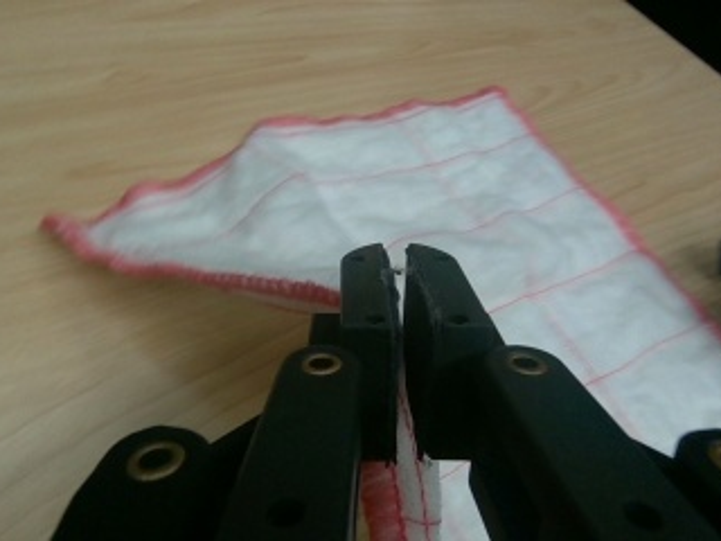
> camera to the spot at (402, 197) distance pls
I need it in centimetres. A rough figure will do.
24
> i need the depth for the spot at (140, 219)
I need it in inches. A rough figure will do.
8
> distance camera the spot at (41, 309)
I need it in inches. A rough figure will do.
6
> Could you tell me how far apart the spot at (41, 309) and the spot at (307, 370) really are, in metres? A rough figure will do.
0.14
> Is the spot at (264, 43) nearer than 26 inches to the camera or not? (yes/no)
yes
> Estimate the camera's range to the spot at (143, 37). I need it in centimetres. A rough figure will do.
26
